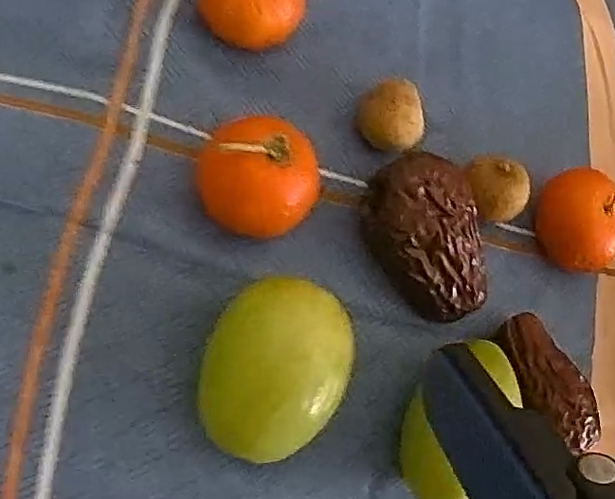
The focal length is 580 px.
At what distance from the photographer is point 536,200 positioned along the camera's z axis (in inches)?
8.60

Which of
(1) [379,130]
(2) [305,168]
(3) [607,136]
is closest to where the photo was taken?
(2) [305,168]

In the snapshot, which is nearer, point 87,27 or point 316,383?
point 316,383

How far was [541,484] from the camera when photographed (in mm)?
74

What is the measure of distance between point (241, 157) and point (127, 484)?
0.096m

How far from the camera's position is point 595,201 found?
194 millimetres

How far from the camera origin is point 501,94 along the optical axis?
8.92 inches

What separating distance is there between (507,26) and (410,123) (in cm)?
9.5

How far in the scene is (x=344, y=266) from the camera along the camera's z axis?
18.5 cm

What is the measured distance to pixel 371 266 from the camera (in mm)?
188

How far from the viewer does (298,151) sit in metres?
0.162

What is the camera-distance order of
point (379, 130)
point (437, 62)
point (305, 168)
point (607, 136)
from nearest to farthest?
point (305, 168), point (379, 130), point (437, 62), point (607, 136)

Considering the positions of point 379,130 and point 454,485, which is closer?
point 454,485

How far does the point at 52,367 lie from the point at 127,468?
0.035 m

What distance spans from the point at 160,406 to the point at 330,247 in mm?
72

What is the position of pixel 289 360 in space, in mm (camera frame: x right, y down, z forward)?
(-4, 27, 139)

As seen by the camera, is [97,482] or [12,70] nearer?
[97,482]

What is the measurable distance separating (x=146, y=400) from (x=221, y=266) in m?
0.045

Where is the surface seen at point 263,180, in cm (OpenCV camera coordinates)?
(-1.2, -1.9, 15.6)

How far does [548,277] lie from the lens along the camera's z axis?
0.212 metres

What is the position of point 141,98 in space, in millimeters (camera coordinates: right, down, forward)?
(-53, -48, 177)

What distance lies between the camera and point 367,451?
0.172 metres

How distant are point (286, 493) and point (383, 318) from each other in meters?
0.062
